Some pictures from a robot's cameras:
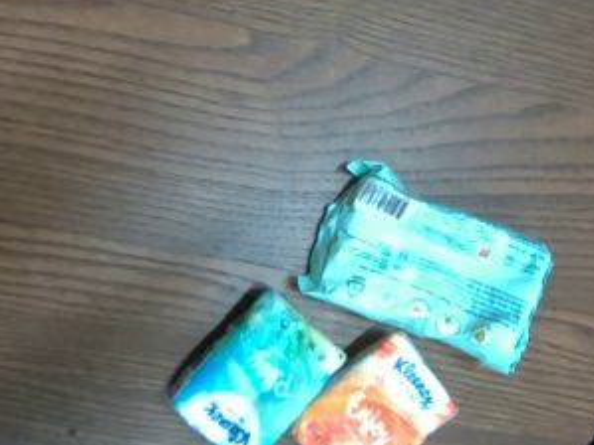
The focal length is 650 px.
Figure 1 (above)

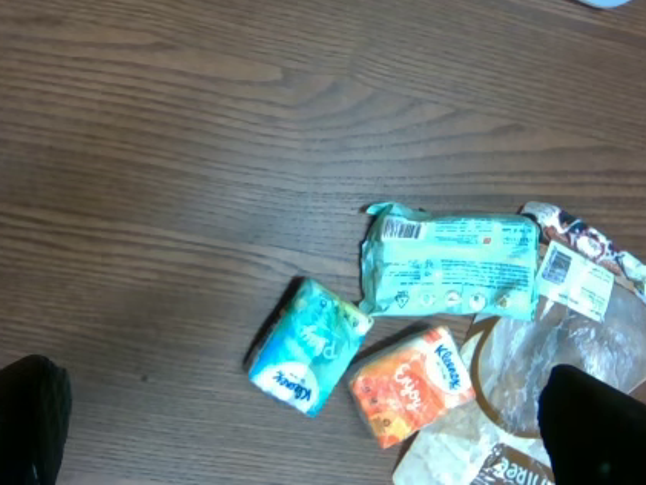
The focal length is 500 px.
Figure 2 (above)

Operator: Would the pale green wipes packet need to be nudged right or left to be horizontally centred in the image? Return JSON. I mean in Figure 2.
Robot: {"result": "left"}
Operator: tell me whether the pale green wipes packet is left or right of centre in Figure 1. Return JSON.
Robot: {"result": "right"}
